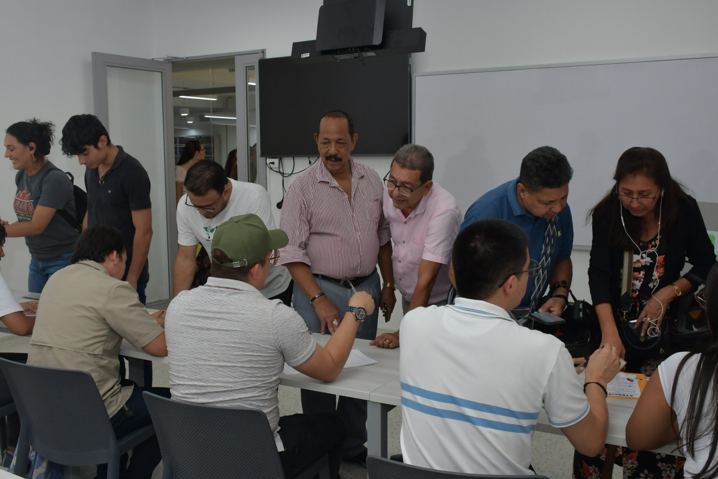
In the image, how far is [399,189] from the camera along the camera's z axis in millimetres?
2262

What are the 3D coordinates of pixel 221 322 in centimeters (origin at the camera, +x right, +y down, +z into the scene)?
(-39, 24, 161)

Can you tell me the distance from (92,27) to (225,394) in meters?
4.62

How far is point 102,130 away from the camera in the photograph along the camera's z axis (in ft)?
10.0

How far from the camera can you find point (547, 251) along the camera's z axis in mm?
2197

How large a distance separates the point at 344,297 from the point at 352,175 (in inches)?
22.6

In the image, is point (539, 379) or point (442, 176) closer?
point (539, 379)

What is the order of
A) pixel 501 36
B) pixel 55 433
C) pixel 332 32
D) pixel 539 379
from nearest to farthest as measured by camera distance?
pixel 539 379
pixel 55 433
pixel 332 32
pixel 501 36

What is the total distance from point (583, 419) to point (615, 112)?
3021mm

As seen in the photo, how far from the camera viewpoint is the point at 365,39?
96.8 inches

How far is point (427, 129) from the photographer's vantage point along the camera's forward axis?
4.38 m

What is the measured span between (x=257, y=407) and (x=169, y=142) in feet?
14.6

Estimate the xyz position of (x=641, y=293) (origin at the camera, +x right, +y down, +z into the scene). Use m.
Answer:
(1.05, 0.20, 2.12)

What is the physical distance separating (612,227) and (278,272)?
1.59 meters

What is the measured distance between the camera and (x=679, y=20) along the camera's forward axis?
3568mm

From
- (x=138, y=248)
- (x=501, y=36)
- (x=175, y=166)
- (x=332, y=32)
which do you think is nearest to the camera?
(x=332, y=32)

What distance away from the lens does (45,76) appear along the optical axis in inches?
189

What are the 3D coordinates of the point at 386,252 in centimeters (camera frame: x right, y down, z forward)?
(13, 6, 276)

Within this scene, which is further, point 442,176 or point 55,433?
point 442,176

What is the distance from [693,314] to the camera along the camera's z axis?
6.69ft

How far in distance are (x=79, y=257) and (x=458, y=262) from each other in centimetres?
148

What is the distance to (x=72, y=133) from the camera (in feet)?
9.80

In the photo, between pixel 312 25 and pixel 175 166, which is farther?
pixel 175 166
